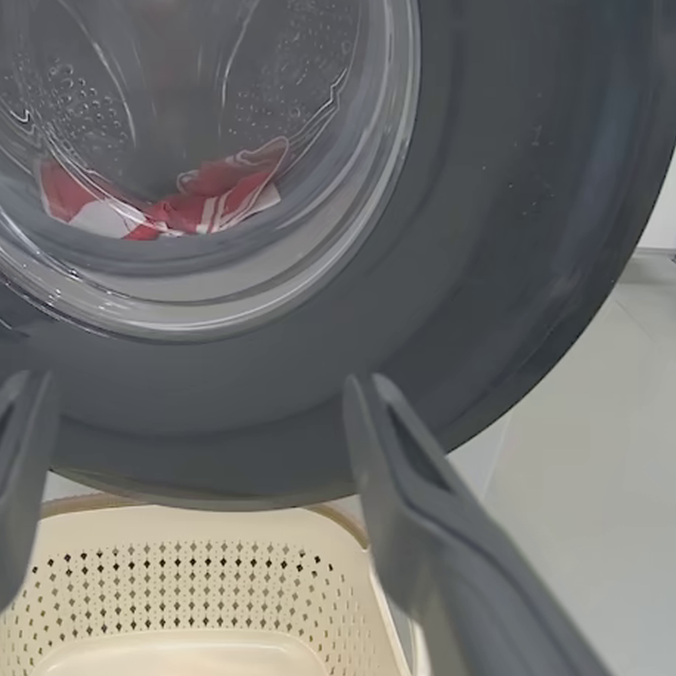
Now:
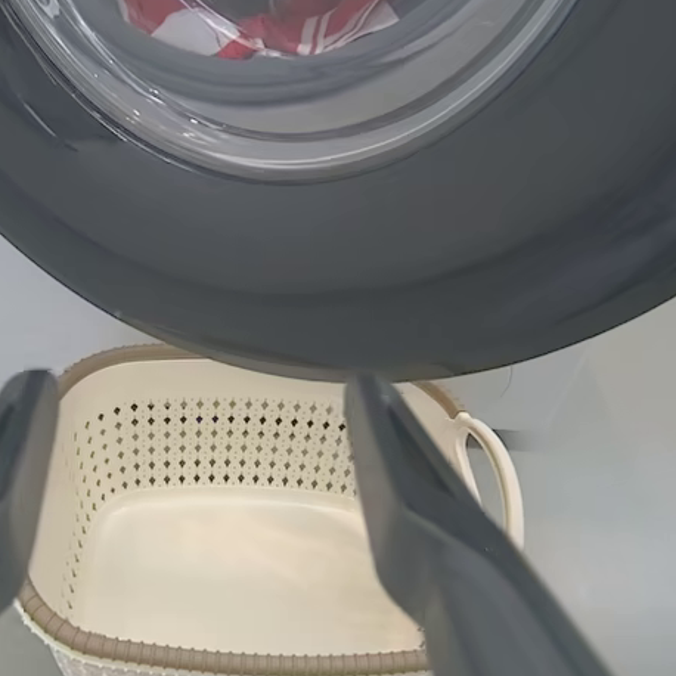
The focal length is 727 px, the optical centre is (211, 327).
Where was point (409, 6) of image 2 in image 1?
[290, 187]
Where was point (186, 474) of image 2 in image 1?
[123, 621]
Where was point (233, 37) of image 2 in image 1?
[140, 222]
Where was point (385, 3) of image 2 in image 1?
[272, 185]
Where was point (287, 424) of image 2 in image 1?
[216, 564]
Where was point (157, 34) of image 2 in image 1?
[73, 222]
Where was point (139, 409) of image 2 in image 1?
[73, 559]
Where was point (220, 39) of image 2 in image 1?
[129, 224]
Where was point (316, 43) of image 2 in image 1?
[213, 222]
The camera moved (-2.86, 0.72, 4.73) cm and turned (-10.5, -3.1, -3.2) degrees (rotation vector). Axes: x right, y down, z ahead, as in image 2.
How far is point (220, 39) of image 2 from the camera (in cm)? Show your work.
In image 1: (129, 224)
Lens distortion: small
Corrected for the turn = (129, 224) rotated by (10.5, 3.1, 3.2) degrees = (176, 80)
Shift in x = 176 - 220 = -44 px
Pixels from centre = 176 - 211 = -35 px
Depth = (focal length × move right - pixels from centre × move ahead) / shift = (727 × (-2.86) - (-35) × 4.73) / (-44) = (-2079.22 - (-165.55)) / (-44) = -1913.67 / (-44) = 43.5 cm
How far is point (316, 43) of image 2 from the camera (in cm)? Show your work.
In image 1: (213, 222)
Lens distortion: small
Corrected for the turn = (213, 222) rotated by (10.5, 3.1, 3.2) degrees = (263, 82)
Shift in x = 263 - 316 = -53 px
Pixels from centre = 263 - 211 = 52 px
Depth = (focal length × move right - pixels from centre × move ahead) / shift = (727 × (-2.86) - 52 × 4.73) / (-53) = (-2079.22 - 245.96) / (-53) = -2325.18 / (-53) = 43.9 cm
